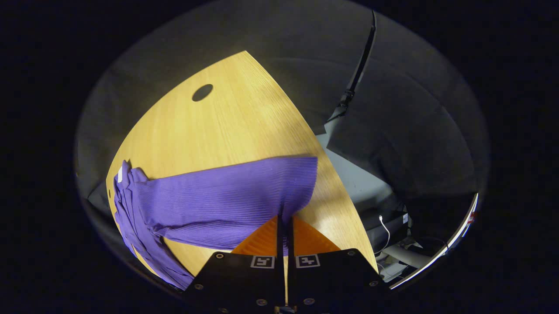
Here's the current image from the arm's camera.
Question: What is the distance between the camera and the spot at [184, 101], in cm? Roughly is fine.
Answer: 25 centimeters.

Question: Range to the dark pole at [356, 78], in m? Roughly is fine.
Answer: 0.41 meters.

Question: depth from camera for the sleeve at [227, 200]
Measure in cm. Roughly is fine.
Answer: 17 centimeters.

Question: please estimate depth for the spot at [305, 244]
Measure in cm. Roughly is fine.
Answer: 9 centimeters.

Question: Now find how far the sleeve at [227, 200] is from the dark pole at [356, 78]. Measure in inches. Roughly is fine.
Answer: 24 inches.

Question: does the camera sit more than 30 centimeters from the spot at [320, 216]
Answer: No.

